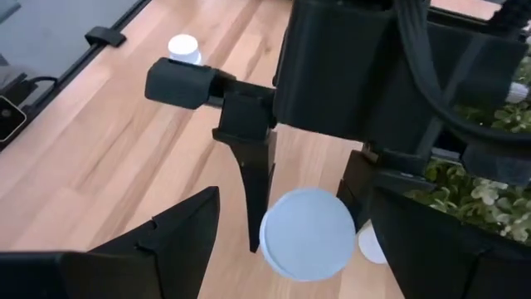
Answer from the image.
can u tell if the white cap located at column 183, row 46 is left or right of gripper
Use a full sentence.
To center on the white cap located at column 183, row 46, the arm must translate left.

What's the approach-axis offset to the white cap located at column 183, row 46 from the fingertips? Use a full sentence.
The white cap located at column 183, row 46 lies ahead of the gripper tips, along the gripper axis, by 26.1 cm.

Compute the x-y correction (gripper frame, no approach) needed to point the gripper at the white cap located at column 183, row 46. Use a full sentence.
The alignment correction needed for the white cap located at column 183, row 46 in the tool frame is 11.4 cm to the left and 6.0 cm up.

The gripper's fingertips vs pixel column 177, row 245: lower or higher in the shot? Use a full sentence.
The gripper's fingertips are higher in the shot.

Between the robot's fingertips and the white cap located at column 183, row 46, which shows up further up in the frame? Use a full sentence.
In the frame, the white cap located at column 183, row 46 appears further up.

